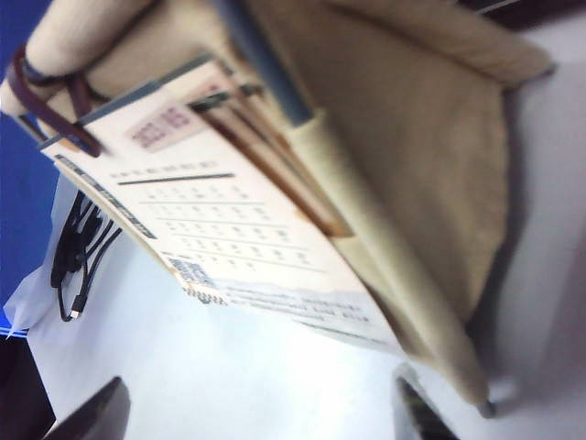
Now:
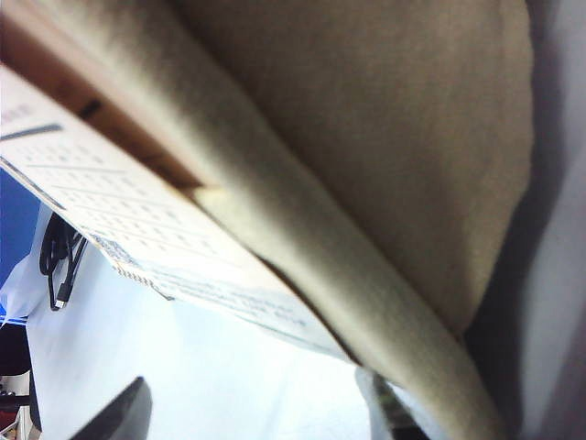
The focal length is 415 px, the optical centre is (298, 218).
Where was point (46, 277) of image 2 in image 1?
[55, 290]
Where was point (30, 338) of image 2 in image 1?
[34, 348]
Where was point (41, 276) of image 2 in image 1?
[50, 289]
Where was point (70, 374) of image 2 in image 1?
[92, 377]
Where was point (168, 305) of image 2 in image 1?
[203, 307]
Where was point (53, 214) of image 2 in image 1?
[64, 230]
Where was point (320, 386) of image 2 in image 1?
[354, 357]
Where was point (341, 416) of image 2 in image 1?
[373, 376]
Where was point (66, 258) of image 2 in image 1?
[77, 272]
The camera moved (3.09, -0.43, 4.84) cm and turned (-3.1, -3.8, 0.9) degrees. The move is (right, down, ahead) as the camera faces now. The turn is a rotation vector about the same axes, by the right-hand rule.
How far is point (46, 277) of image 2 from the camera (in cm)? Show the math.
Match in image 1: (55, 290)
Lens distortion: small
Without the rotation = (55, 290) rotated by (3.1, 3.8, -0.9) degrees = (93, 268)
Shift in x = 93 − 46 = 47 px
Pixels from centre = 93 − 298 = -205 px
Depth = (focal length × move right − pixels from centre × move ahead) / shift = (415 × 3.09 − (-205) × 4.84) / 47 = (1282.35 − (-992.2)) / 47 = 2274.55 / 47 = 48.4 cm
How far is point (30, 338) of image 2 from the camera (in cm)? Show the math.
Match in image 1: (34, 348)
Lens distortion: small
Without the rotation = (34, 348) rotated by (3.1, 3.8, -0.9) degrees = (76, 323)
Shift in x = 76 − 30 = 46 px
Pixels from centre = 76 − 298 = -222 px
Depth = (focal length × move right − pixels from centre × move ahead) / shift = (415 × 3.09 − (-222) × 4.84) / 46 = (1282.35 − (-1074.48)) / 46 = 2356.83 / 46 = 51.2 cm
